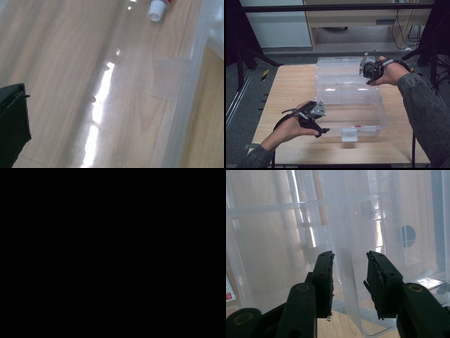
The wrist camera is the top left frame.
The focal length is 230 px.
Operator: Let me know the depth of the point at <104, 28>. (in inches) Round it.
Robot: Estimated at 10 in.
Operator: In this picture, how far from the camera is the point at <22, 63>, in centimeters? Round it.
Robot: Its depth is about 25 cm.
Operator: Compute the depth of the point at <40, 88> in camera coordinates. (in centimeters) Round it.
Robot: Looks like 24 cm.
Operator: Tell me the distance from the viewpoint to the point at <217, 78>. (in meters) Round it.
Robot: That's 0.22 m.
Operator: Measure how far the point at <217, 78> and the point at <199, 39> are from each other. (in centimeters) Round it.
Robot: My estimate is 4 cm.
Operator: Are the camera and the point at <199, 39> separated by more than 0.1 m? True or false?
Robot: True
